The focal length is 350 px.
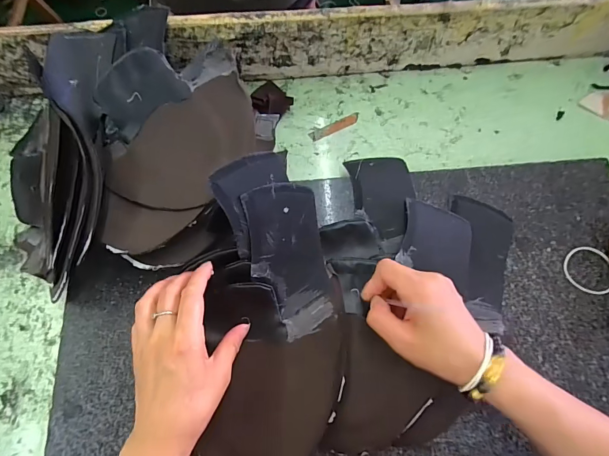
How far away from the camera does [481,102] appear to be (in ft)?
1.623

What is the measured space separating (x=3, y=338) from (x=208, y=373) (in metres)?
0.285

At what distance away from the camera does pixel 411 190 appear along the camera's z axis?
41.1 centimetres

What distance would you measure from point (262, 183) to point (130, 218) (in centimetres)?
13.6

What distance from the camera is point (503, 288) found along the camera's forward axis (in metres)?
0.378

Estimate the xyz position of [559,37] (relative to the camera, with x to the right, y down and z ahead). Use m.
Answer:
(0.345, -0.259, 0.483)

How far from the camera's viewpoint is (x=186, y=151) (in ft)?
1.144

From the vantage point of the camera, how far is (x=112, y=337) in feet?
1.174

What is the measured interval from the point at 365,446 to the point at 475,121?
1.383 feet

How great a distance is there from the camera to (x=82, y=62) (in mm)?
390

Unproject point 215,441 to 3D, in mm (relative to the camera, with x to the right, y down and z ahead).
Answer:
(-81, 194, 312)

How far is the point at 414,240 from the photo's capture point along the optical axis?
36.9cm

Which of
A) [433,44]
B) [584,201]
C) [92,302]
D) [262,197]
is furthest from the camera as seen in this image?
[433,44]

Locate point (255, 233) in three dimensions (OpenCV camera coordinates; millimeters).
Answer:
(-46, 5, 327)

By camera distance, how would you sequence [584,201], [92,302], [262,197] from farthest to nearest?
[584,201]
[92,302]
[262,197]

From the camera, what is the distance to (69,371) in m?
0.345

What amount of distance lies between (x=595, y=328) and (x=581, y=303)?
27 millimetres

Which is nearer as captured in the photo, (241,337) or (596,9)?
(241,337)

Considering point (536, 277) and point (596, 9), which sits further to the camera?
point (596, 9)

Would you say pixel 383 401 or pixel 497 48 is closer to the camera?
pixel 383 401

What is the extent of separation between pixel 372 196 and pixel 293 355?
19.6 centimetres

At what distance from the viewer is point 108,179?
1.185 feet

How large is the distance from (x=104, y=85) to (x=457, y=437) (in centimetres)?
49.0
